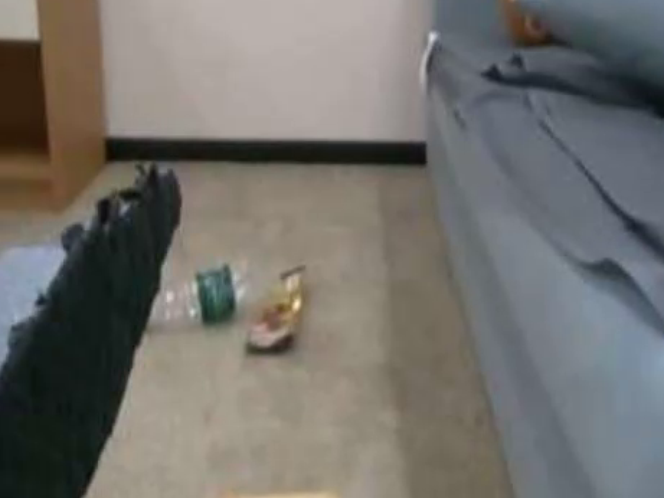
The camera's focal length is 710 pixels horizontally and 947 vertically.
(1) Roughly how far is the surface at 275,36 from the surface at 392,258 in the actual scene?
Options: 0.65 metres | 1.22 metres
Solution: 0.65 metres
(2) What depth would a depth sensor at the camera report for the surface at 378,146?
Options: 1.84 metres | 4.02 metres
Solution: 1.84 metres
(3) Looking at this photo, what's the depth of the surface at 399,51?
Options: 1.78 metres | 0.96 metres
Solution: 1.78 metres
